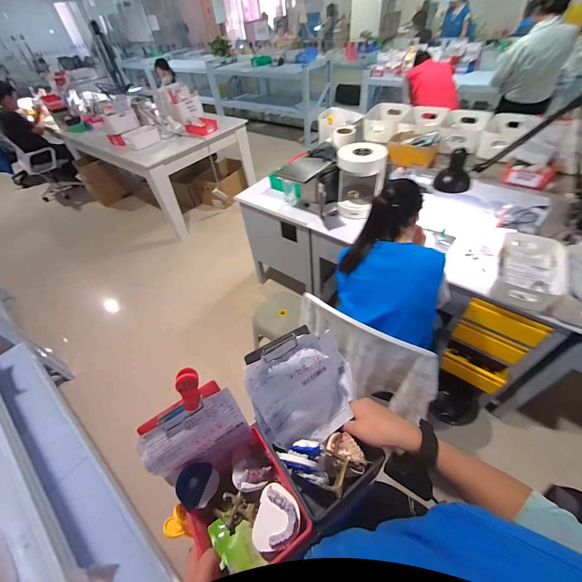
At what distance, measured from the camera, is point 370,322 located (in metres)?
1.113

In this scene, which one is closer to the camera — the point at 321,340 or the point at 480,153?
the point at 321,340

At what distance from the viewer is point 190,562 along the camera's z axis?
0.386 meters

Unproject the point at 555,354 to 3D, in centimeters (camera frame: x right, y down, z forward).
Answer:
(112.5, 26.9, 116.6)

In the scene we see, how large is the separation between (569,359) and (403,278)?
0.824m

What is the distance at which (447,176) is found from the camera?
1214 mm

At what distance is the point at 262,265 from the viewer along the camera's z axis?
238.8 cm

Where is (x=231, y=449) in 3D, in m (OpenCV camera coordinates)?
(-0.106, 0.285, 0.494)

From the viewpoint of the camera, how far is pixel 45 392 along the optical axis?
57.77 inches

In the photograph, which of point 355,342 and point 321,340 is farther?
point 355,342

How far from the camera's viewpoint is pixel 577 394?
5.178ft

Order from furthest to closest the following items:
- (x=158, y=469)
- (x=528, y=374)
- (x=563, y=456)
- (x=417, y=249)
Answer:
(x=563, y=456), (x=528, y=374), (x=417, y=249), (x=158, y=469)

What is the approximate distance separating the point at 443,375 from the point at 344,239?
3.159ft

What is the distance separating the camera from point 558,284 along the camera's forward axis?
106.9cm

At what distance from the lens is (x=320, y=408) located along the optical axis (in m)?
0.503

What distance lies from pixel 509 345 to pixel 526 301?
0.984ft

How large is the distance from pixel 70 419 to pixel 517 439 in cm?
251.7

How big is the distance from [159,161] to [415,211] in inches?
89.05

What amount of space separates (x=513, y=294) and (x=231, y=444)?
1.177 metres

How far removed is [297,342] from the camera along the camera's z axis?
469mm

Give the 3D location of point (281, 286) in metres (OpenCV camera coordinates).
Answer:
(-0.080, -0.035, 2.399)

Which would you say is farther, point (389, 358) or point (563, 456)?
point (563, 456)

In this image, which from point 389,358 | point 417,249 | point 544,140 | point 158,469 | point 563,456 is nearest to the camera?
point 158,469
